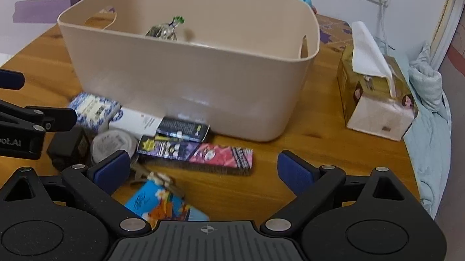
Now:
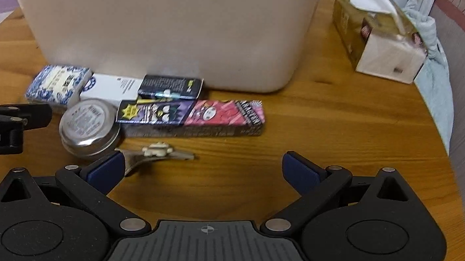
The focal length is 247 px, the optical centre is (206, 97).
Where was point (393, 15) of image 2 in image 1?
[388, 78]
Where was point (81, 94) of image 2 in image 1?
[110, 123]
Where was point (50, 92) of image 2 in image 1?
[84, 117]
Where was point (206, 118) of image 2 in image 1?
[206, 159]
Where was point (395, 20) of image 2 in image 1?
[389, 84]
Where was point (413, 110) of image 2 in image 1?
[395, 166]
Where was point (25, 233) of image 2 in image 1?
on the gripper
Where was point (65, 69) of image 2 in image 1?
[98, 99]
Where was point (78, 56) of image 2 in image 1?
[110, 89]
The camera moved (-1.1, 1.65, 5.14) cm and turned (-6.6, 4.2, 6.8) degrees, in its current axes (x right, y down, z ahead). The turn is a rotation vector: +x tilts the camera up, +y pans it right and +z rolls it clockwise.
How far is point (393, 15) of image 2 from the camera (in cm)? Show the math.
Match in image 1: (388, 78)
Lens distortion: too large to triangulate
Depth ≈ 22.3 cm
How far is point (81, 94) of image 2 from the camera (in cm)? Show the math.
Match in image 1: (110, 123)
Lens distortion: too large to triangulate
Depth ≈ 20.8 cm
